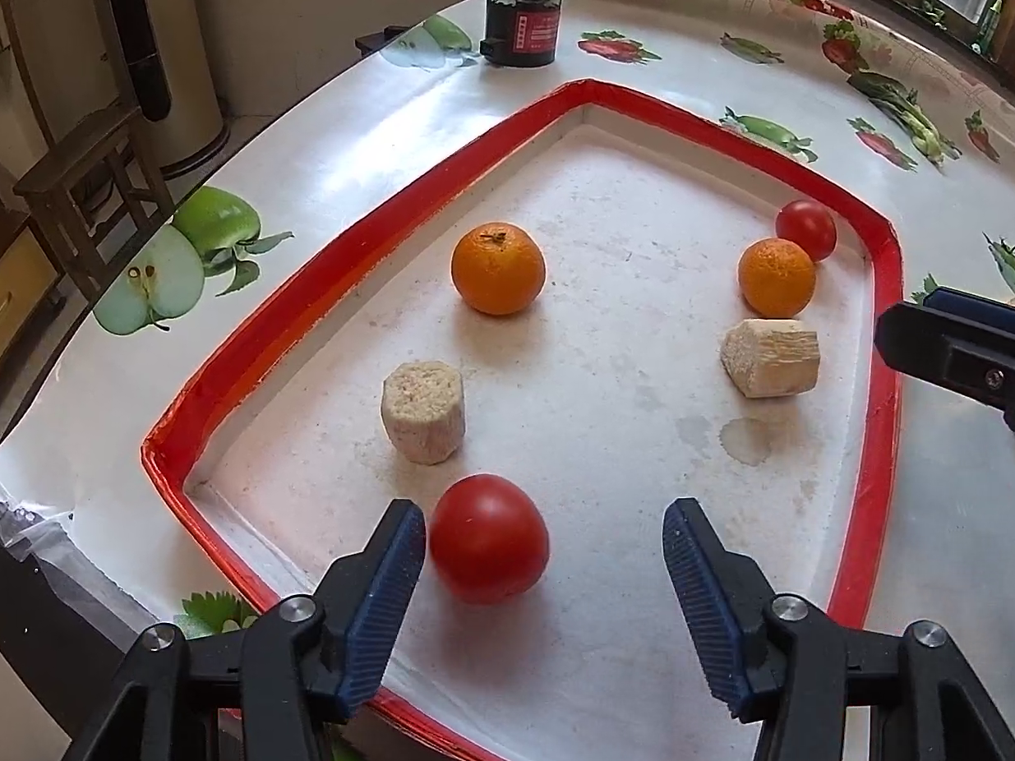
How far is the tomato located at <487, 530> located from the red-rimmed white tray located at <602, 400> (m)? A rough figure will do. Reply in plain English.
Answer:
The red-rimmed white tray located at <602, 400> lies at a distance from the tomato located at <487, 530> of about 0.07 m.
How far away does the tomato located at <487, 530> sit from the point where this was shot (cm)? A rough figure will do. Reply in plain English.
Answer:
The depth of the tomato located at <487, 530> is 12 cm.
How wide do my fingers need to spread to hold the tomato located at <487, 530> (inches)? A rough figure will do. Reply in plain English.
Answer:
From the image, the width of the tomato located at <487, 530> is estimated at 1 in.
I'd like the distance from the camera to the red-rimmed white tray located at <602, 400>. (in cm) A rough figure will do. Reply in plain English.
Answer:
The red-rimmed white tray located at <602, 400> is at a depth of 17 cm.
